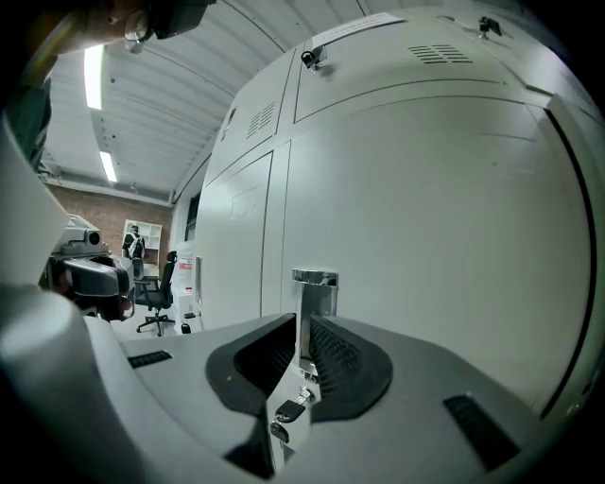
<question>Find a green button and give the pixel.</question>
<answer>I can't find the green button in this picture.</answer>
